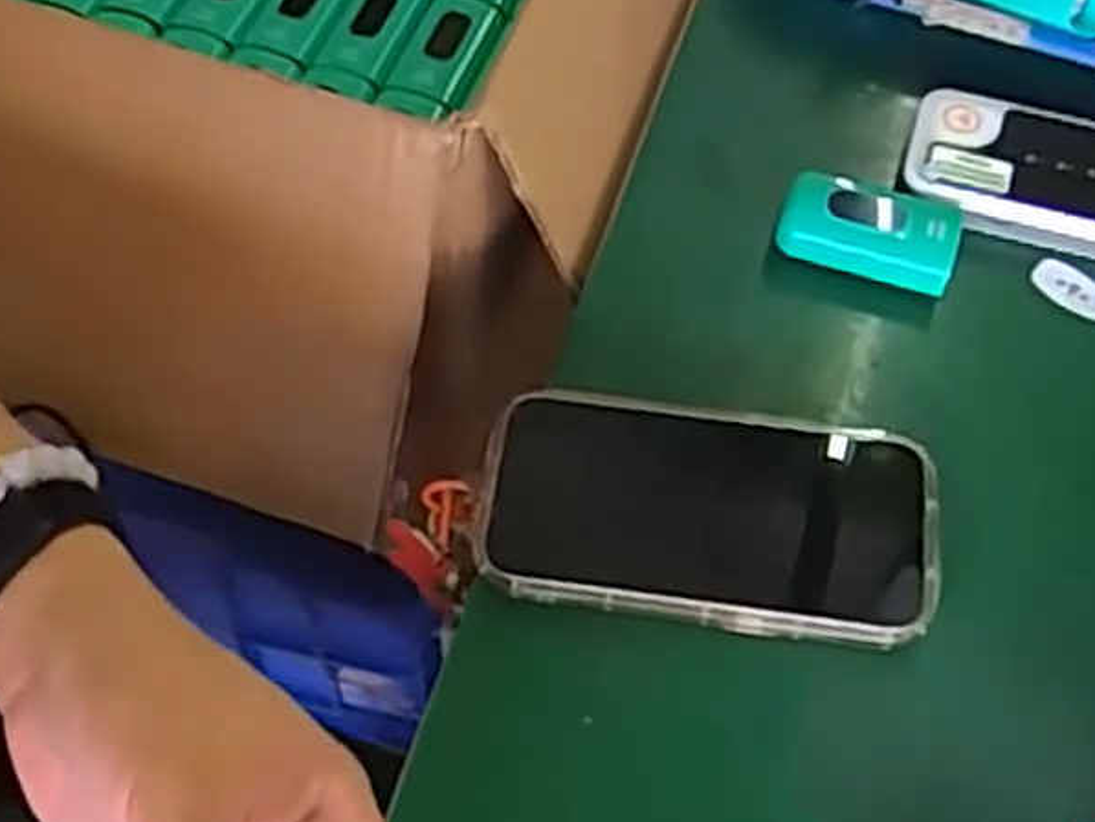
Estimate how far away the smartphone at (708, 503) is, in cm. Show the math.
Edge pixels: (482, 488), (937, 550)
Physical size across the line of sight ≈ 15.5 cm
Size in pixels = √((937 − 482)² + (550 − 488)²) = 459 px
Focal length ≈ 1270 px
Depth = focal length × physical size ÷ size in pixels = 1270 × 15.5 ÷ 459 = 42.9 cm
